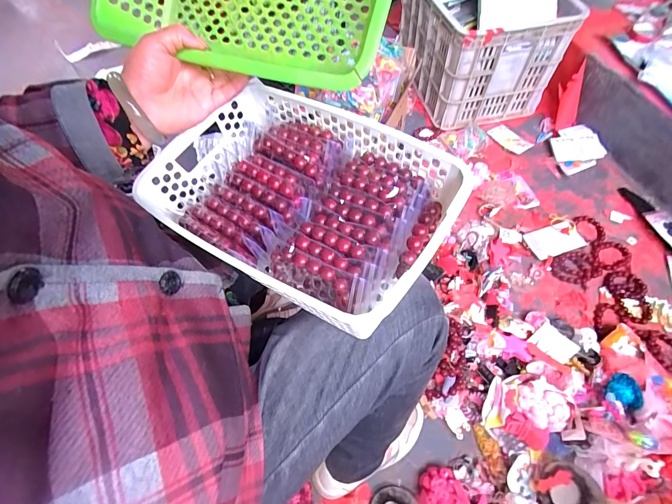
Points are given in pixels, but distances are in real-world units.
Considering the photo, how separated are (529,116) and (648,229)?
479 mm

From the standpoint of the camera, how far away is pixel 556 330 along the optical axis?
74.2 cm

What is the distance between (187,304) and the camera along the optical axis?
0.250 meters

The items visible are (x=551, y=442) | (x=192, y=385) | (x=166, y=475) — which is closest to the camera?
(x=166, y=475)

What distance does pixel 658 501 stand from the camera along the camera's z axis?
60.5 cm

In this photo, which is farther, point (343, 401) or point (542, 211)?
point (542, 211)

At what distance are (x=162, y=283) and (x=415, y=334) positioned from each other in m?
0.245

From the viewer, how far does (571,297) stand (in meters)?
0.820

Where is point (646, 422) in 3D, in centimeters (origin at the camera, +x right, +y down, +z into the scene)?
(53.8, 29.6, 59.5)

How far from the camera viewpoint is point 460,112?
1.076 m

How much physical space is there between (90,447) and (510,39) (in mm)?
1113

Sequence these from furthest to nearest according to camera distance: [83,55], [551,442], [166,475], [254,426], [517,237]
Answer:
[83,55] > [517,237] > [551,442] > [254,426] > [166,475]

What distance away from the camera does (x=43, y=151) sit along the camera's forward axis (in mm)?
231

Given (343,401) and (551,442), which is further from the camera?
(551,442)

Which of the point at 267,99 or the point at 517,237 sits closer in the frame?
the point at 267,99

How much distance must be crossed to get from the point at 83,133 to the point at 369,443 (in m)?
0.503

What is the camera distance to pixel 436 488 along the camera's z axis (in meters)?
0.602

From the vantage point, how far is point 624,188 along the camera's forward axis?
0.970 m

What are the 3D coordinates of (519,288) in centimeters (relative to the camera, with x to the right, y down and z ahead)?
(43.9, 8.9, 82.4)

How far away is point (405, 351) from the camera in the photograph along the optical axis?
1.162ft

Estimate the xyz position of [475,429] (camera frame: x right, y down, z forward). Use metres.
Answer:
(0.279, 0.355, 0.687)

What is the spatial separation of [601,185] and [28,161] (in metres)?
1.228

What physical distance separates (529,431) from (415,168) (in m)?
0.593
